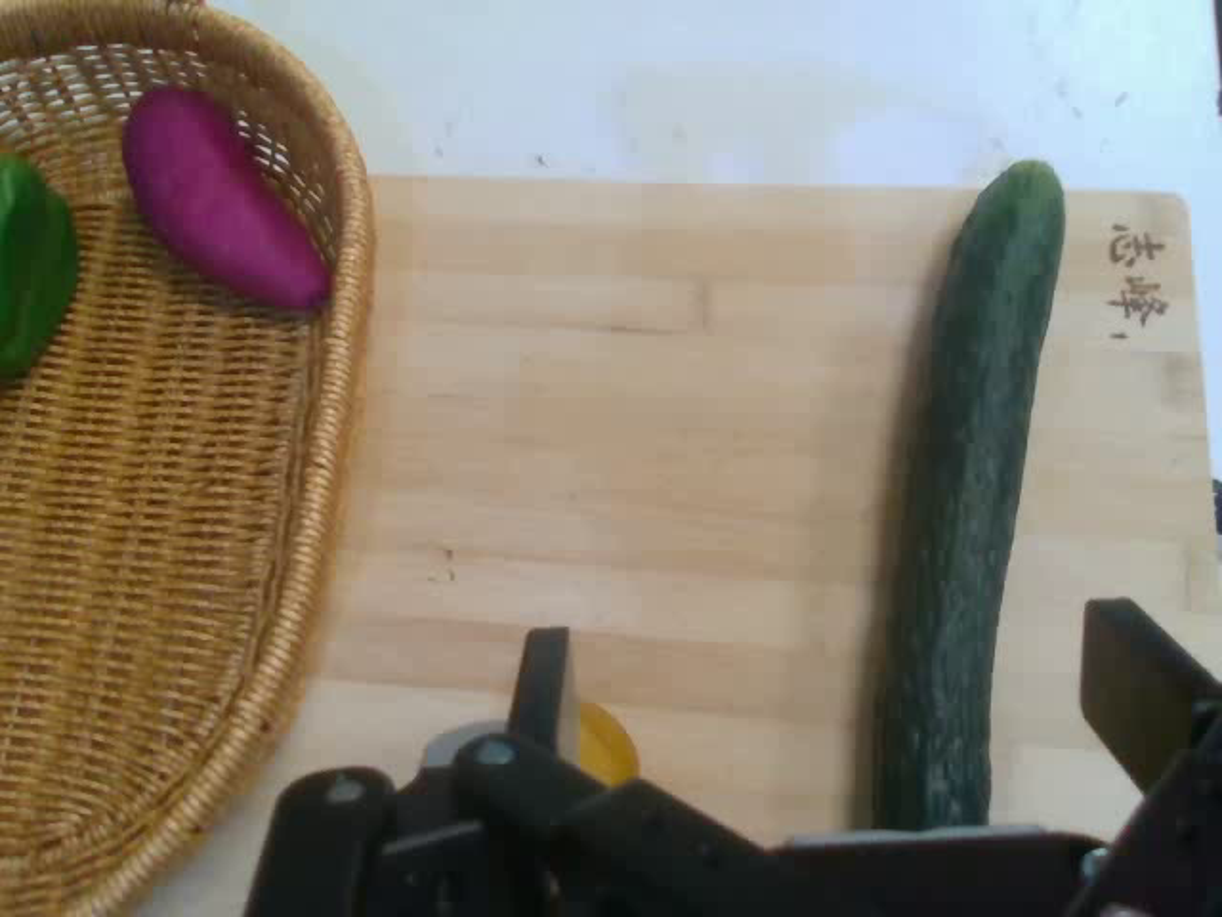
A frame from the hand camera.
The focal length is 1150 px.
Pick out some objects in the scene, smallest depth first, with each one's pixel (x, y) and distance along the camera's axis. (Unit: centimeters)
1. yellow round object: [608, 753], 33.6 cm
2. green cucumber: [991, 314], 40.2 cm
3. wooden cutting board: [665, 426], 43.2 cm
4. wicker basket: [170, 467], 44.1 cm
5. green cucumber: [39, 245], 45.0 cm

